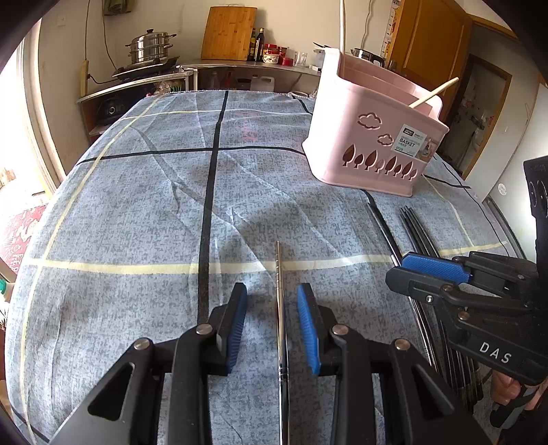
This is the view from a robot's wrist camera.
### Report the depth value at the surface at <344, 152>.
1) 1.8 inches 2) 7.5 inches 3) 3.7 inches 4) 0.9 inches
2

### Does the surface at <394, 84> or the surface at <140, 233> sit farther from the camera?
1) the surface at <394, 84> 2) the surface at <140, 233>
1

### How far is the surface at <362, 82> from where the picture was taken?
1) 63.4 inches 2) 6.3 inches 3) 13.6 inches 4) 29.3 inches
2

### Is the surface at <284, 357> less than 1.7 inches from the camera?
1) No 2) Yes
1

